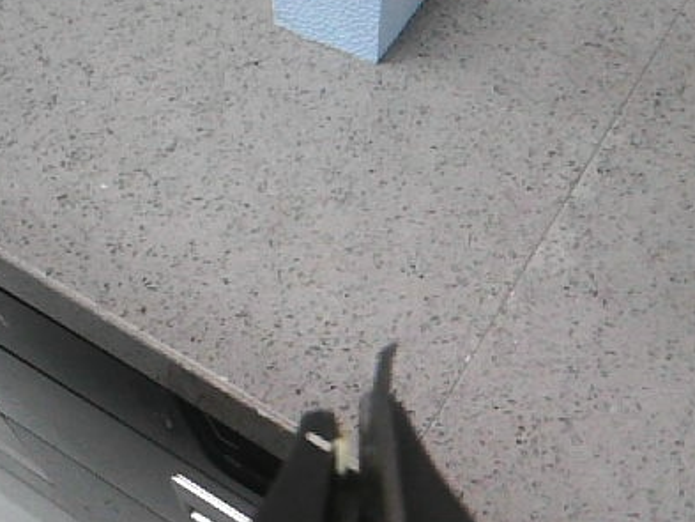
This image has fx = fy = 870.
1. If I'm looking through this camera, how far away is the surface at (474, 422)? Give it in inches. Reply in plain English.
12.9 in.
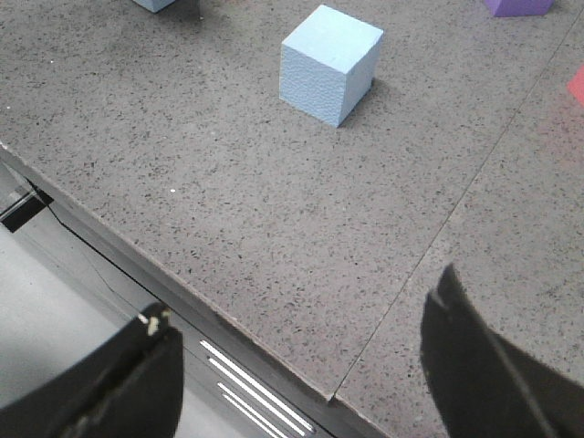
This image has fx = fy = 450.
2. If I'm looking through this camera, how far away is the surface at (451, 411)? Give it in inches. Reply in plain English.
3.9 in.
